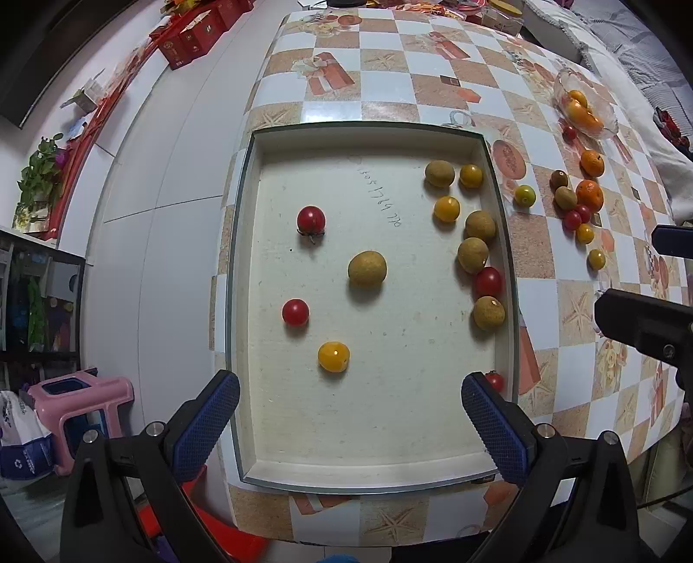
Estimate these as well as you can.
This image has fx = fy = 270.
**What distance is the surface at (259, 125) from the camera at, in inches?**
9 inches

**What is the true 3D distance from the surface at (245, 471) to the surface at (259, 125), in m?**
0.32 meters

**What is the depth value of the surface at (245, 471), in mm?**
162 millimeters

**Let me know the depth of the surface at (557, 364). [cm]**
19 centimeters

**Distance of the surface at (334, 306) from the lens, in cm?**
20 centimeters

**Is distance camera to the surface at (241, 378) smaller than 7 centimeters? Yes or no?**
no

